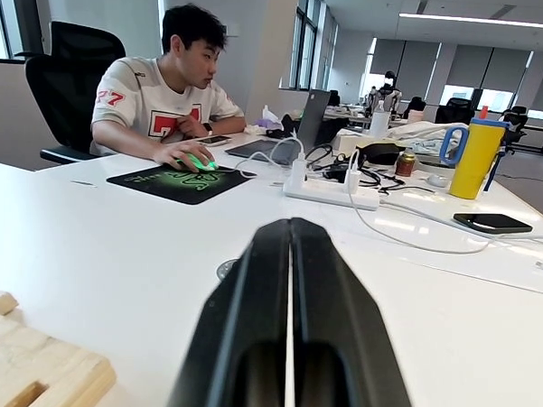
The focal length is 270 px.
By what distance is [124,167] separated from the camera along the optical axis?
2.410ft

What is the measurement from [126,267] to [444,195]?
0.77 meters

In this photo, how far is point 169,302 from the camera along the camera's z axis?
0.29 metres

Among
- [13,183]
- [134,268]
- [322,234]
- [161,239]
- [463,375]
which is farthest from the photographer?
[13,183]

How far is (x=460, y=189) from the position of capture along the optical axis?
0.72m

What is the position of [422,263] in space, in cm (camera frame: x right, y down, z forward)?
(23.1, 9.1, 40.6)

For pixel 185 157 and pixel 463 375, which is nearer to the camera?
pixel 463 375

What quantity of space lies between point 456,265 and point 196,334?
0.46m

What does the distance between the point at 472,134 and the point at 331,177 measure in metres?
0.37

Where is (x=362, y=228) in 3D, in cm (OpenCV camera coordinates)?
(17.1, 4.7, 50.3)

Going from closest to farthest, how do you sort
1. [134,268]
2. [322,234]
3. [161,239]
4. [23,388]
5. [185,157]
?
[322,234] → [23,388] → [134,268] → [161,239] → [185,157]

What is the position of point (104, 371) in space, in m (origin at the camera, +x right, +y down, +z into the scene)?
(-0.116, 0.117, 0.191)

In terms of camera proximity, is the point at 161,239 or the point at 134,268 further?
the point at 161,239

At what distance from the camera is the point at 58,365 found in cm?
19.2

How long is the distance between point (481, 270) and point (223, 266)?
382 mm

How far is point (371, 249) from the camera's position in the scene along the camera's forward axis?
431 mm

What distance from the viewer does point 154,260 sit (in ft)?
1.18

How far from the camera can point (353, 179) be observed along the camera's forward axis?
598mm

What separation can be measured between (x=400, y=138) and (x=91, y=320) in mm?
1504

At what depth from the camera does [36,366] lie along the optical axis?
0.19 m

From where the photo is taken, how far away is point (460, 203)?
0.68m

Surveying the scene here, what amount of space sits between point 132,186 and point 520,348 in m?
0.68

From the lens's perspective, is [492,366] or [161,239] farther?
[161,239]
